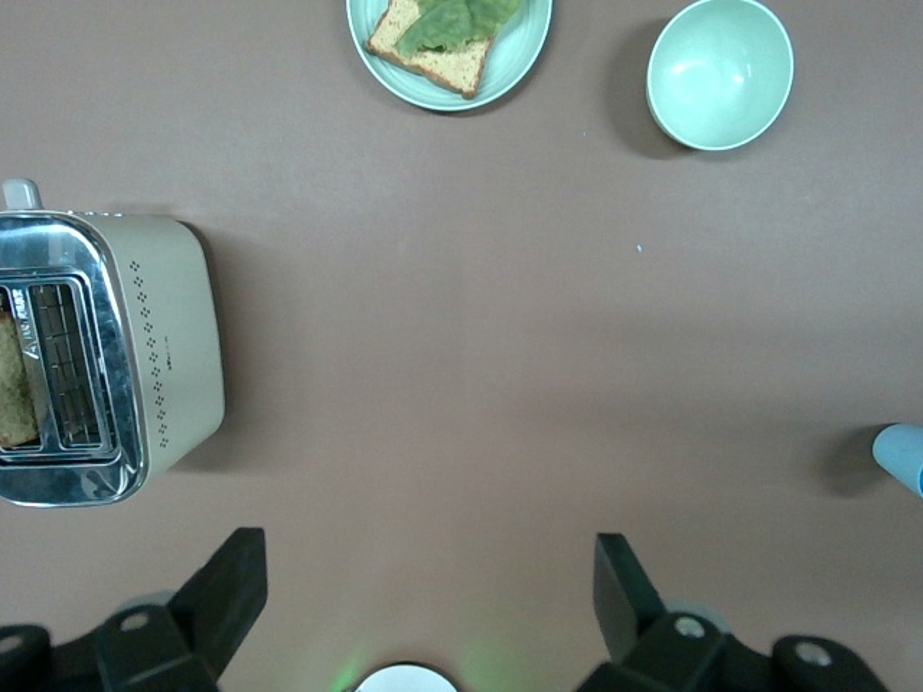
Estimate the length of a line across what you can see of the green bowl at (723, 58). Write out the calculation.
Physical size ≈ 13.3 cm
Edges: (648, 74), (792, 74)
Size in pixels = 792 − 648 = 144 px
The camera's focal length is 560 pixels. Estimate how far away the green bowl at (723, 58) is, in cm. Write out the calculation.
Distance = focal length × physical size ÷ size in pixels = 560 × 13.3 ÷ 144 = 51.7 cm
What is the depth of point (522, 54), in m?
0.552
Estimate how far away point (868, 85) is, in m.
0.565
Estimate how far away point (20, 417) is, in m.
0.464
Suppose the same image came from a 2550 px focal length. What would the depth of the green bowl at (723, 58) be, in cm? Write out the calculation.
Distance = focal length × physical size ÷ size in pixels = 2550 × 13.3 ÷ 144 = 235.5 cm
